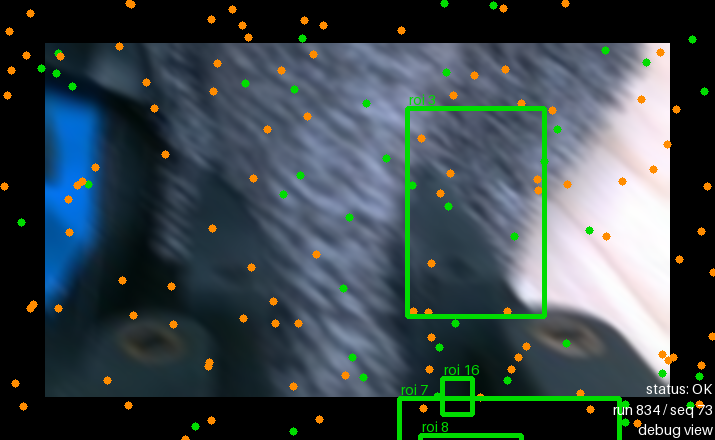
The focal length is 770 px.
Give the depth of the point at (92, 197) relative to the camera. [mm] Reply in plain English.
Somewhere near 91 mm.

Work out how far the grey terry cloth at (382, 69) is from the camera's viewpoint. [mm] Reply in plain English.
Looks like 71 mm.

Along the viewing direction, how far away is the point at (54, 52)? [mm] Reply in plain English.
It's about 94 mm away.

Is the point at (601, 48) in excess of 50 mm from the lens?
Yes.

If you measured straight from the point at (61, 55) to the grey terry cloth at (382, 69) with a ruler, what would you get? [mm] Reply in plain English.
I get 48 mm.

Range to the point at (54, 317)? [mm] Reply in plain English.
84 mm or so.

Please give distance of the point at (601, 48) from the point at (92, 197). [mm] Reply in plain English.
They're about 66 mm apart.

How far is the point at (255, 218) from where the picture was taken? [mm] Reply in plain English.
The point at (255, 218) sits about 76 mm away.

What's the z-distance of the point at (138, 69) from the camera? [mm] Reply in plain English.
89 mm or so.

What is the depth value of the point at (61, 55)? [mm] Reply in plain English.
It's roughly 94 mm from the lens.

